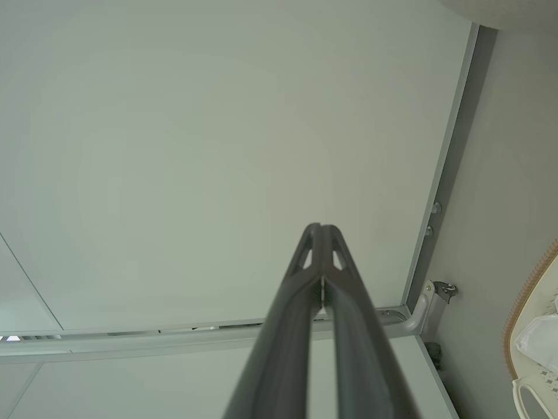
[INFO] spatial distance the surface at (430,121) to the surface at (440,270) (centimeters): 46.3
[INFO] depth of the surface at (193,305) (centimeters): 94.2
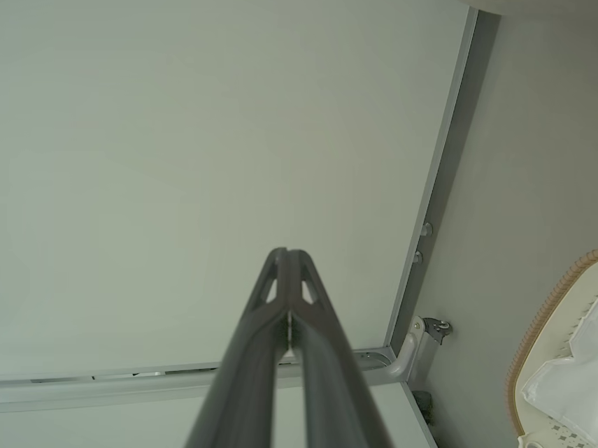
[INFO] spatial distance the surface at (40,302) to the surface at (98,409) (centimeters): 28.8
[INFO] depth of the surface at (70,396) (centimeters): 78.5
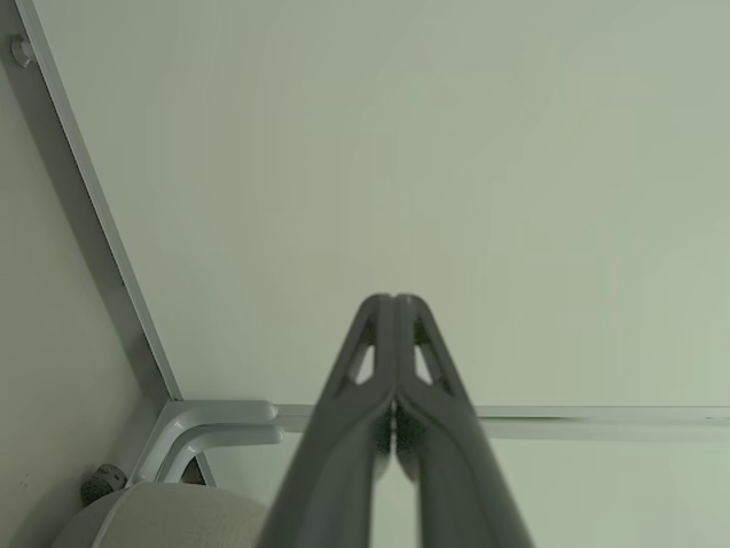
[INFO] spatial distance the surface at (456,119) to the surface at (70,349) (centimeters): 58.7
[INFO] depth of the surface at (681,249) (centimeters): 66.7
